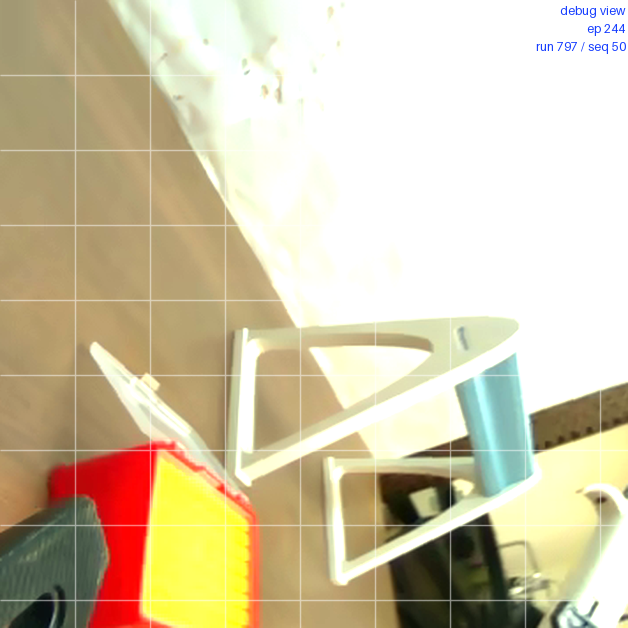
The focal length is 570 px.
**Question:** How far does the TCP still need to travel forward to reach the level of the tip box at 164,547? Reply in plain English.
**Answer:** In the pointing direction, the distance still to close between the jaws and the tip box at 164,547 is 0.115 m.

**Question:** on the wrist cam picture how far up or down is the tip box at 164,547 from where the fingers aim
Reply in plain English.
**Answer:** In the wrist view, the vertical jog that puts the tool tip in line with the tip box at 164,547 is 0.141 m down.

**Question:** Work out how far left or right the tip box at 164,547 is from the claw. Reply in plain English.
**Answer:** The side-to-side move that centers the gripper on the tip box at 164,547 is 0.101 m to the left.

